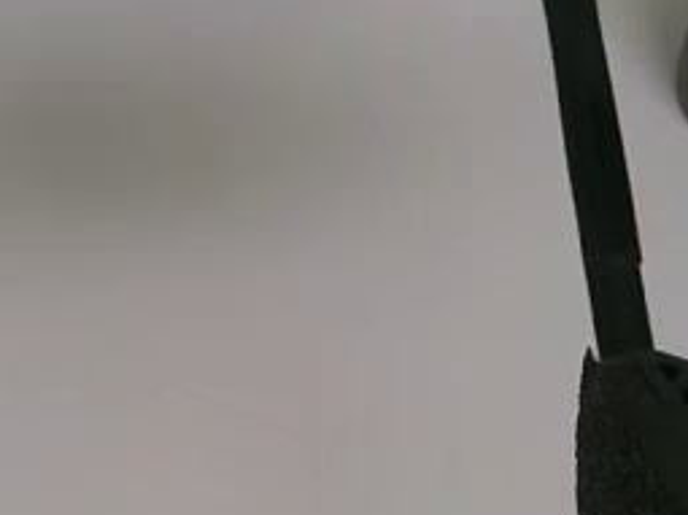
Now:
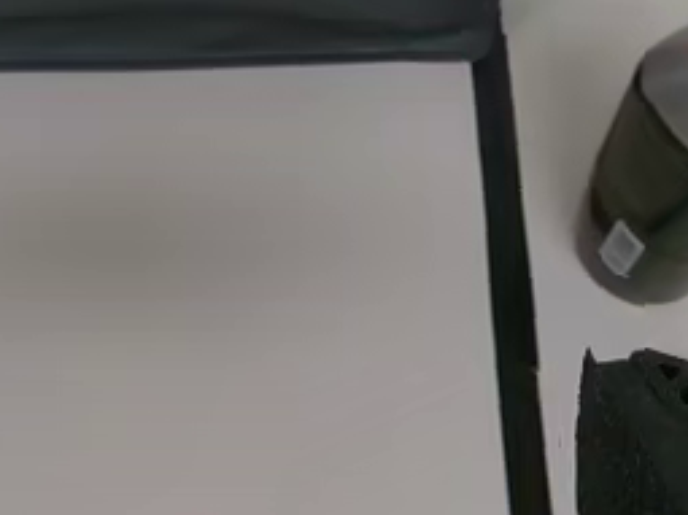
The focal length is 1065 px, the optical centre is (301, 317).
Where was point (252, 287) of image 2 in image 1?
[260, 193]
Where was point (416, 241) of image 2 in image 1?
[468, 109]
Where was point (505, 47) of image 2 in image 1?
out of view
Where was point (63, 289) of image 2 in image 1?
[17, 220]
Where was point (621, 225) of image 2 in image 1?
out of view
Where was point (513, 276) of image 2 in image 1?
[599, 145]
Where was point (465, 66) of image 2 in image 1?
out of view
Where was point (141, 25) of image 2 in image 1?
out of view
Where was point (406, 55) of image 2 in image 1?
out of view
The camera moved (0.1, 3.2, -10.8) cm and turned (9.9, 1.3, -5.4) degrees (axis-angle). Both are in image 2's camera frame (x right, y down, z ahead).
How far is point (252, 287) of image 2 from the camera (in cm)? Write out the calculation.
Match in image 1: (260, 193)
Lens distortion: small
Corrected for the turn = (260, 193) rotated by (-9.9, -1.3, 5.4) degrees = (239, 373)
Shift in y = 373 - 287 = 86 px
Pixels from centre = 373 - 317 = 56 px
Depth = (focal length * move down - pixels from centre * move ahead) / shift = (1065 * 3.2 - 56 * (-10.8)) / 86 = (3408 - (-604.8)) / 86 = 4012.8 / 86 = 46.7 cm
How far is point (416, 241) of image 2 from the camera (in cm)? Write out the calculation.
Match in image 1: (468, 109)
Lens distortion: small
Corrected for the turn = (468, 109) rotated by (-9.9, -1.3, 5.4) degrees = (451, 311)
Shift in y = 311 - 241 = 70 px
Pixels from centre = 311 - 317 = -6 px
Depth = (focal length * move down - pixels from centre * move ahead) / shift = (1065 * 3.2 - (-6) * (-10.8)) / 70 = (3408 - 64.8) / 70 = 3343.2 / 70 = 47.8 cm
